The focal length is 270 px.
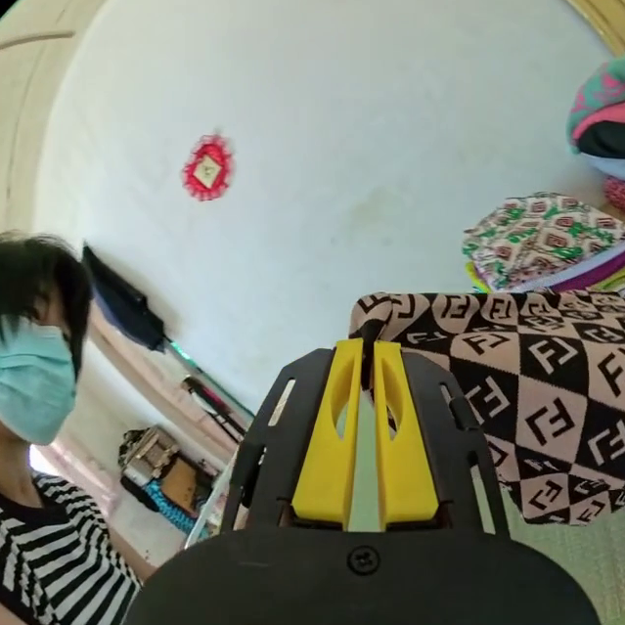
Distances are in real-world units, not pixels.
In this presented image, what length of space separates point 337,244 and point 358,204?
0.190m

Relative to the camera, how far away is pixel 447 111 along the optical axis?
0.785 m

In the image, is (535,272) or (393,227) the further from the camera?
(393,227)

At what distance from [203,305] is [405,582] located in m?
1.750

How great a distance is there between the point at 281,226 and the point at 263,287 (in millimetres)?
329

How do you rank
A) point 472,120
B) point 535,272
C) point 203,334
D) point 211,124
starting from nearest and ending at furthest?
point 535,272 < point 472,120 < point 211,124 < point 203,334

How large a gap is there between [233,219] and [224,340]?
761 millimetres

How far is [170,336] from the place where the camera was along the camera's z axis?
1.931m

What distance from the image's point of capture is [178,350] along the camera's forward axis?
2008mm

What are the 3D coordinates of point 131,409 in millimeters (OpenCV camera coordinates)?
(-2327, 1112, 2997)

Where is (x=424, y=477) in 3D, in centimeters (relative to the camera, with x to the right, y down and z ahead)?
(2.7, 4.2, 5.7)

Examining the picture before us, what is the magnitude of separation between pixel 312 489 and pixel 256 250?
4.435ft

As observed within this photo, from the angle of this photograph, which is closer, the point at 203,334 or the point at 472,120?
the point at 472,120

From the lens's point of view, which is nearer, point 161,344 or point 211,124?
point 211,124

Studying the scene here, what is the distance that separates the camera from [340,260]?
120.1 cm

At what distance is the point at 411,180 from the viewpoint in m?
0.950

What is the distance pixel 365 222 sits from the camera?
1.091m

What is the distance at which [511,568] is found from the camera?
0.094ft

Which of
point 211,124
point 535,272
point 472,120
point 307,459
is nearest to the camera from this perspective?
point 307,459

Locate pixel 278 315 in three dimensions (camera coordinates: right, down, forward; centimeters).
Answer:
(-18.1, 1.4, 146.1)

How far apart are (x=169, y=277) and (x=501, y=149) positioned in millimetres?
1827

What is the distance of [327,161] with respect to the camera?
103.8cm

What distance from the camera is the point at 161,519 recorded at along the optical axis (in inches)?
100.39
